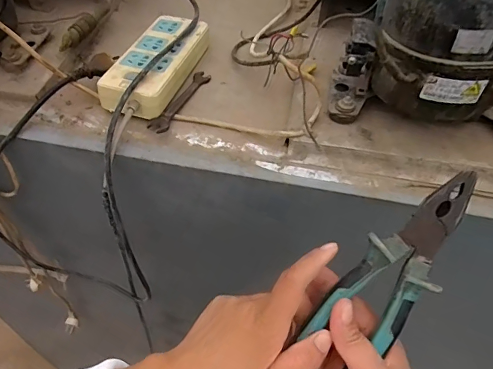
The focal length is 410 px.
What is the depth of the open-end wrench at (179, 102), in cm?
49.3
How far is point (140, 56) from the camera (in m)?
0.49
